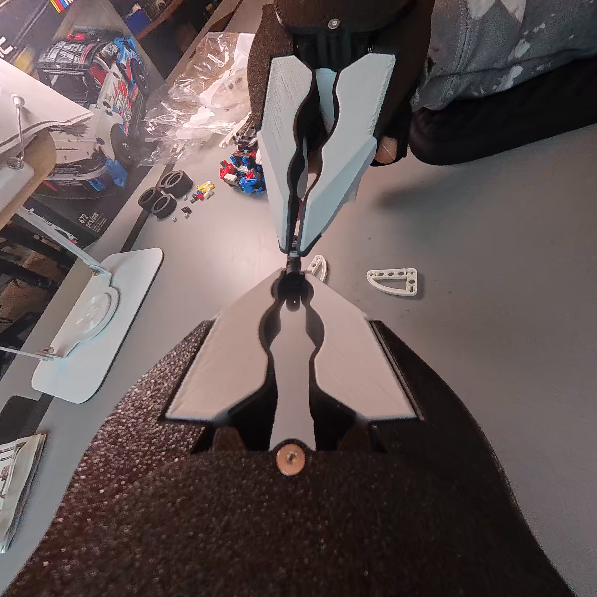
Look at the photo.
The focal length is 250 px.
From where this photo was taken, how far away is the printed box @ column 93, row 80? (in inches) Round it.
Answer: 18 inches
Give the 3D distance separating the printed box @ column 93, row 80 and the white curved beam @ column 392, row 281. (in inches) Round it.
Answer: 25 inches
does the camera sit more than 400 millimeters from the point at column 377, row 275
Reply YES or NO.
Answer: NO
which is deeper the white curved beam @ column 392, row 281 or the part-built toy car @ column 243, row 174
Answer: the part-built toy car
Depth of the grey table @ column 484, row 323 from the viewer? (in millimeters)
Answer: 169 millimeters
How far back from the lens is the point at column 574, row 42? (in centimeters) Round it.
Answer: 19 centimeters
